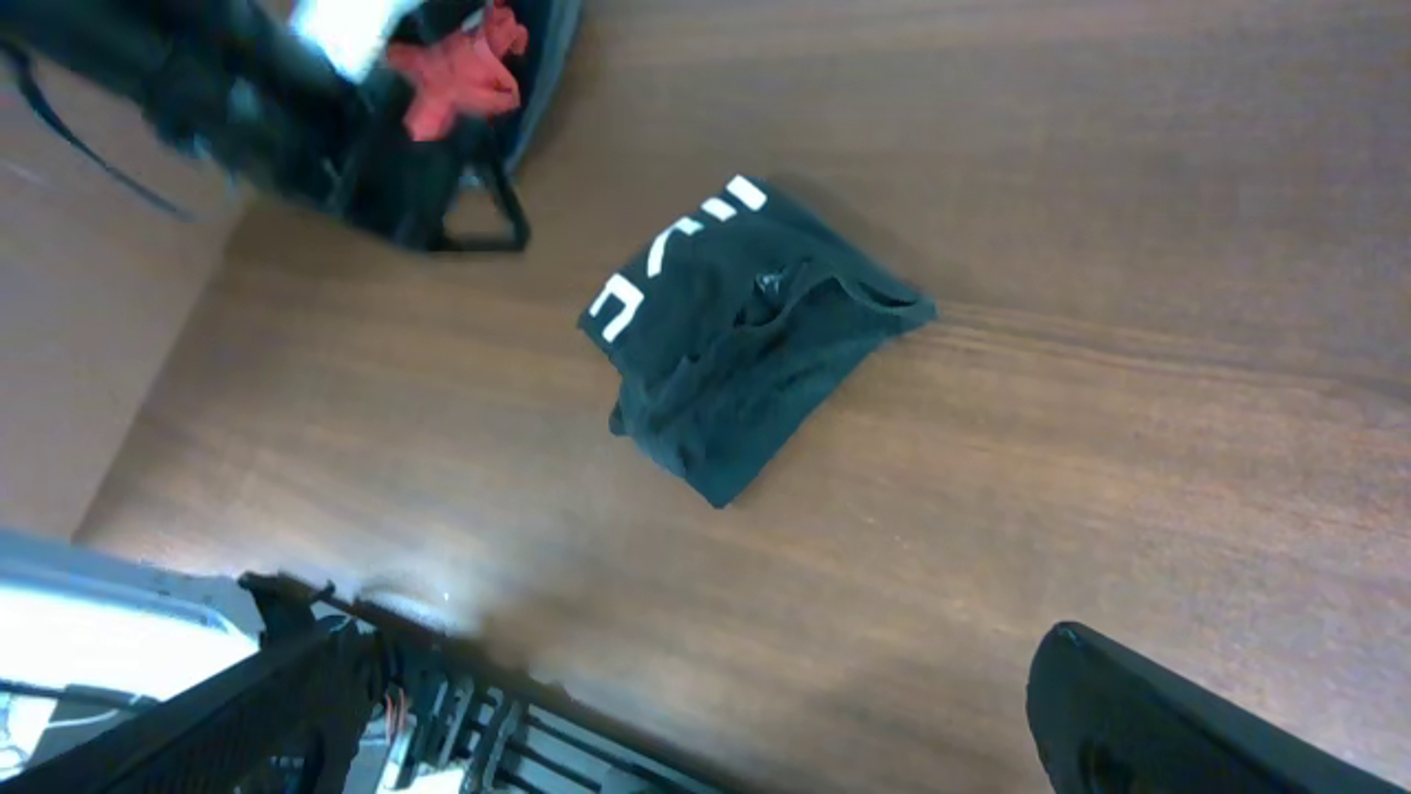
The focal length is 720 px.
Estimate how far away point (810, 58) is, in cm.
65.7
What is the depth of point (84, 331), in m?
0.828
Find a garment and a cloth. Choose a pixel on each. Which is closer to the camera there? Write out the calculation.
Garment: pixel (746, 309), depth: about 52.0 cm
Cloth: pixel (468, 87), depth: about 72.0 cm
Compare the depths: 52.0 < 72.0
Answer: garment
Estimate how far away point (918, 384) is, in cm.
50.5
